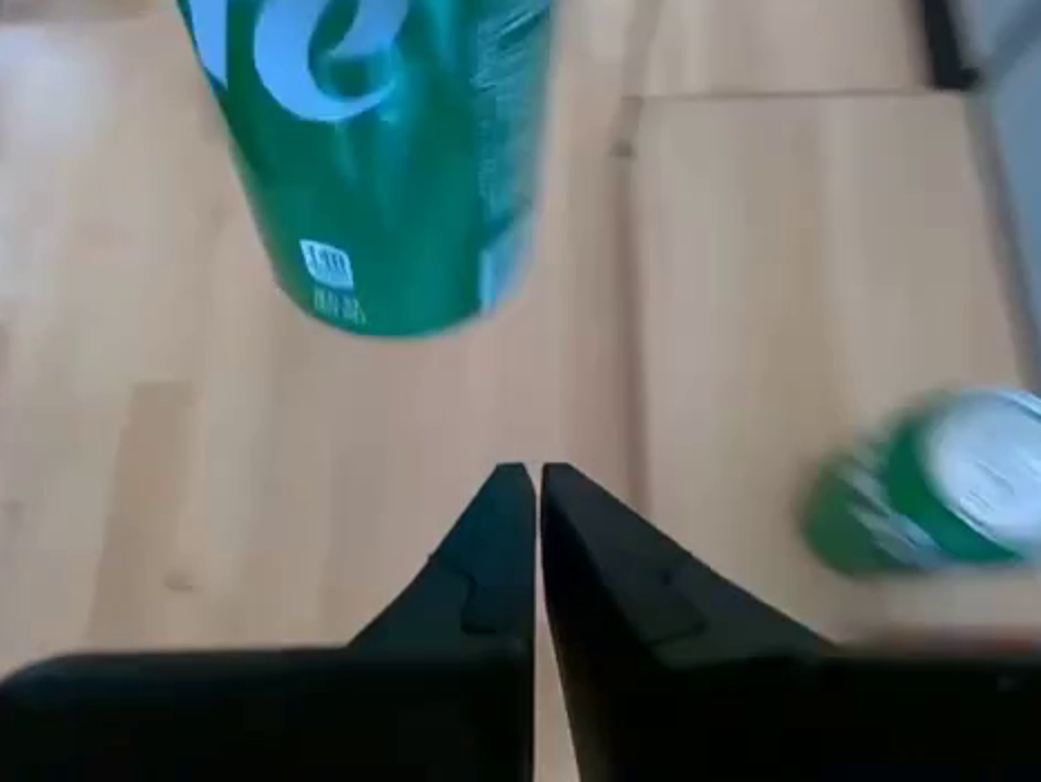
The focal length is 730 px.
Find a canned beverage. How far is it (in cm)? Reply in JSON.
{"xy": [963, 490], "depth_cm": 24.7}
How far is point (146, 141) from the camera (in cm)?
53.7
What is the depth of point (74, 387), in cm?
47.8
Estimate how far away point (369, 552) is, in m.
0.43
